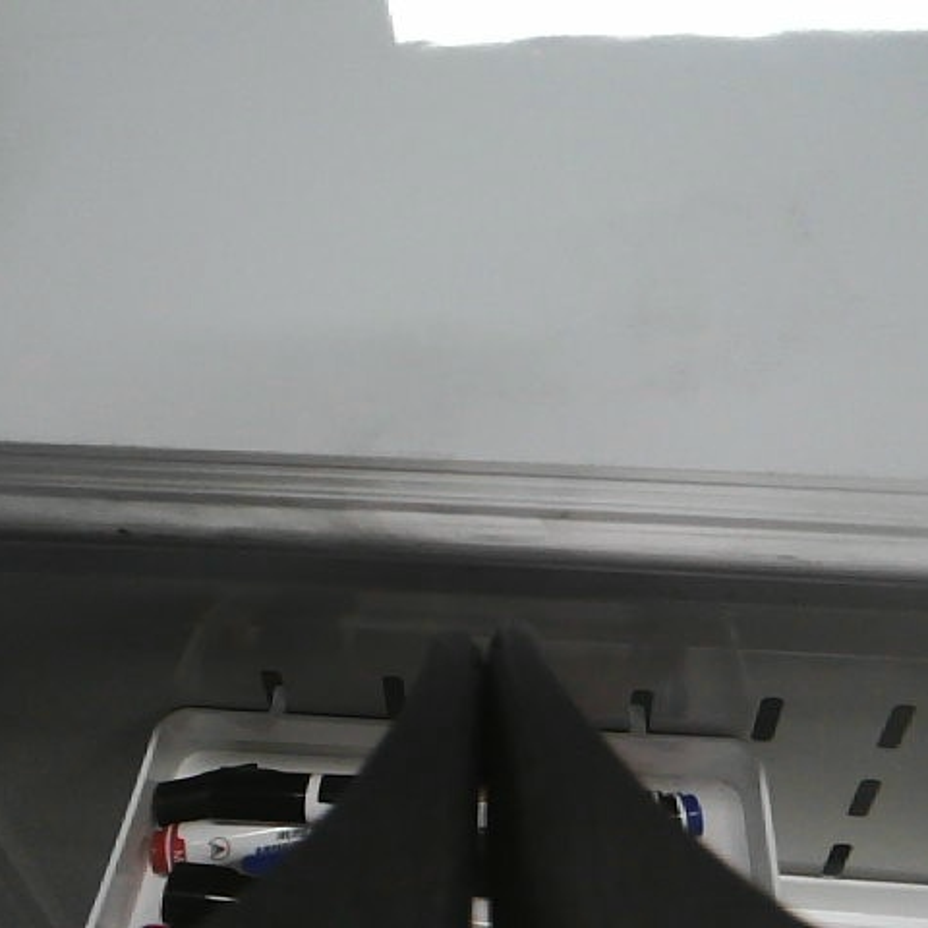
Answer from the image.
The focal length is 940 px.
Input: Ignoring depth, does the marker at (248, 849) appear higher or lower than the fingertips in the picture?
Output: Lower
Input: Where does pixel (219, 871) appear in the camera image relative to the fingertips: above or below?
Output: Below
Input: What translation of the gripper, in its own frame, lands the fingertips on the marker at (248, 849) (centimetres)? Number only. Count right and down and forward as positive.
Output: [-7.3, 14.9, 13.3]
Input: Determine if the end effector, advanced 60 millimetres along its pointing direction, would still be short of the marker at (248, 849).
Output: Yes
